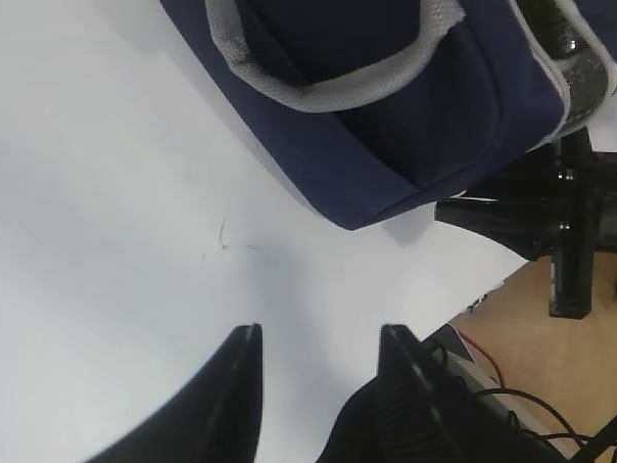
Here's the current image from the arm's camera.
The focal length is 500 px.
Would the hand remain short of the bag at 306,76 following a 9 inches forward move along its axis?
no
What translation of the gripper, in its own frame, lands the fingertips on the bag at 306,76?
left by 0.3 inches / up by 2.2 inches / forward by 6.2 inches
